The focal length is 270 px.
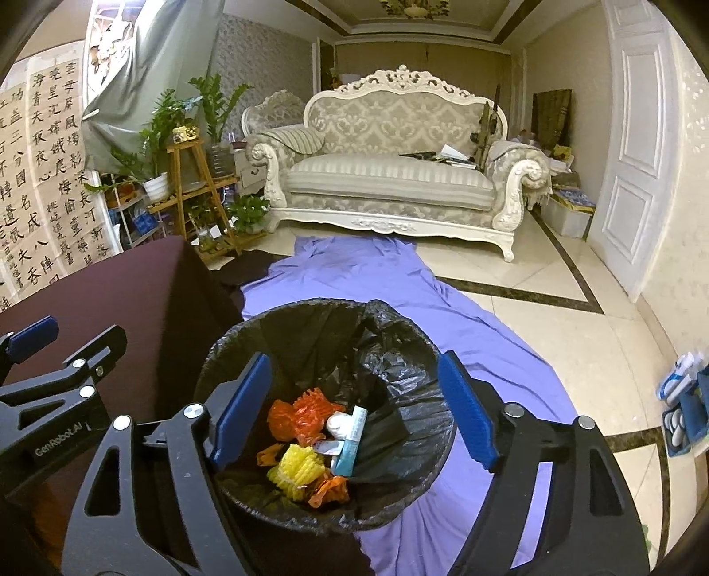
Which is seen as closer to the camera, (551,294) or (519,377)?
(519,377)

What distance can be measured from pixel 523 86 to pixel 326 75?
3.58 meters

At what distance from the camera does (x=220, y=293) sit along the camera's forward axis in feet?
1.50

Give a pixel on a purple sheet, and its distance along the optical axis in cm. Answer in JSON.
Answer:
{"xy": [479, 319], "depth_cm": 109.3}

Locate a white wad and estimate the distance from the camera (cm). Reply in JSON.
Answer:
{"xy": [339, 423], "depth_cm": 32.7}

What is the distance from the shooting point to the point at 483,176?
1.33 meters

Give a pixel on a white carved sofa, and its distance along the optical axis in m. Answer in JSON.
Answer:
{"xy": [390, 177], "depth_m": 1.419}

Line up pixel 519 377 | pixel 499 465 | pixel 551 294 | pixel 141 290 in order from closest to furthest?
1. pixel 499 465
2. pixel 141 290
3. pixel 519 377
4. pixel 551 294

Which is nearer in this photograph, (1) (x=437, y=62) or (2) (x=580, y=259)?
(2) (x=580, y=259)

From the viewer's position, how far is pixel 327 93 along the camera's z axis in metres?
1.91

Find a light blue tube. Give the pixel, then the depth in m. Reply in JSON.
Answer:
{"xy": [352, 443], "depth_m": 0.299}

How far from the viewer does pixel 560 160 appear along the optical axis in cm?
200.7

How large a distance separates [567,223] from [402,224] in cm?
155.0

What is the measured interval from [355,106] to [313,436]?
2.19 meters

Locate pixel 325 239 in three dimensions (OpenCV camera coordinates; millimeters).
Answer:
(-186, -298, 1690)

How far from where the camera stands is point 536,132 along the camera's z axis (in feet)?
8.55

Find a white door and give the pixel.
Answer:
(634, 155)

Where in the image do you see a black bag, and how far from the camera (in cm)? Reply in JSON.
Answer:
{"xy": [390, 354], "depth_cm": 32.3}

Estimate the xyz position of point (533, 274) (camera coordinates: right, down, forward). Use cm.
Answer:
(105.4, -7.5, 137.7)

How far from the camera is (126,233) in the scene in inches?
44.98

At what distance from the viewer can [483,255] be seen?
1.54m

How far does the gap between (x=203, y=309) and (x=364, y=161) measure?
1.41m

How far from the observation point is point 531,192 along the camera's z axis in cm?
129.6
